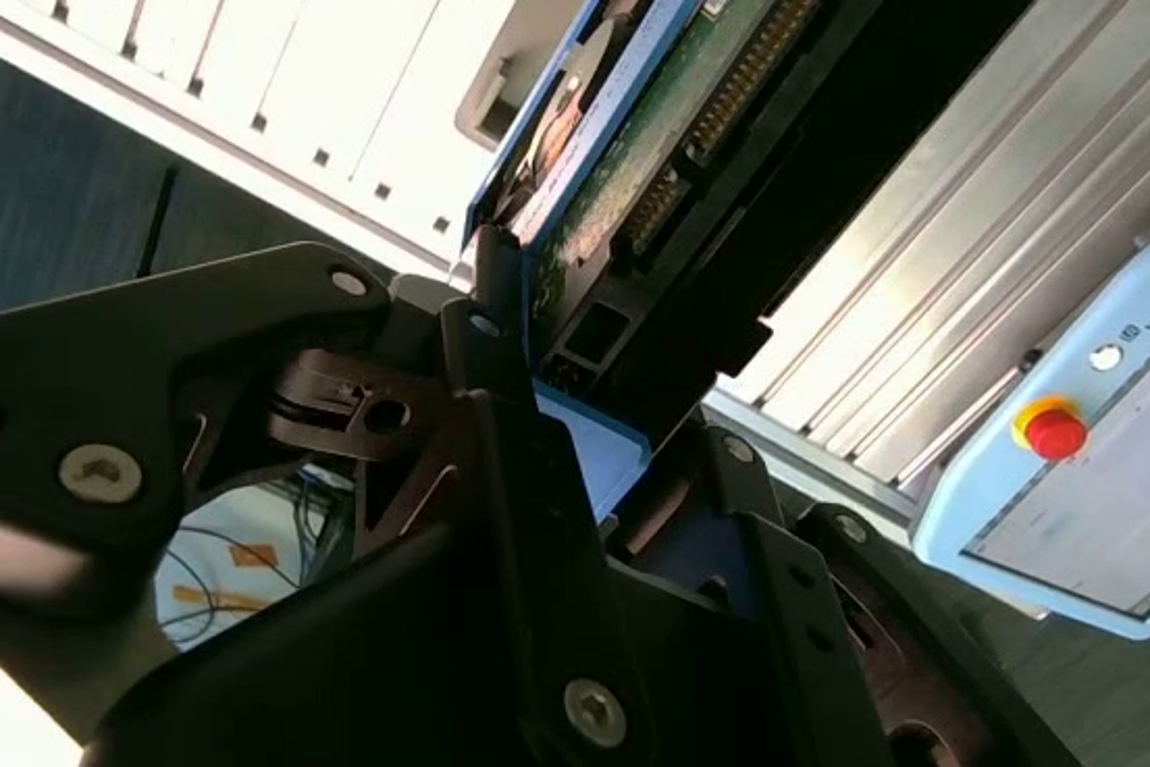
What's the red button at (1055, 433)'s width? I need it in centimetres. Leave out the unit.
3
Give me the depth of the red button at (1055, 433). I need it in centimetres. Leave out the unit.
47
